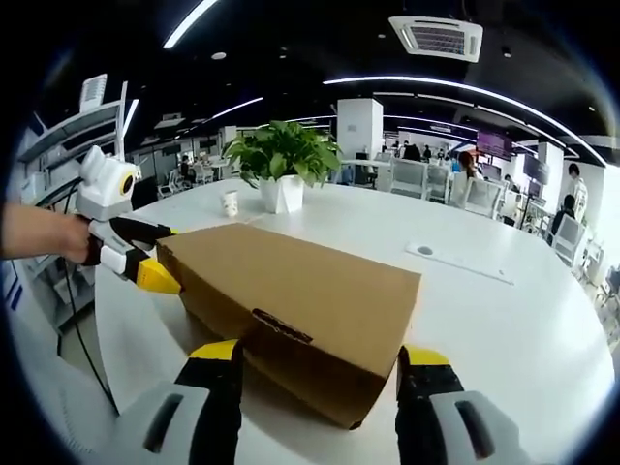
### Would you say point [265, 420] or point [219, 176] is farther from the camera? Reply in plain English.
Out of point [265, 420] and point [219, 176], the one further from the camera is point [219, 176].

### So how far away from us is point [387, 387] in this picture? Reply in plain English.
In camera coordinates, point [387, 387] has a depth of 17.3cm.

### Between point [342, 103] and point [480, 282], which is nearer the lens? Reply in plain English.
Between point [480, 282] and point [342, 103], the one that comes first in depth is point [480, 282].

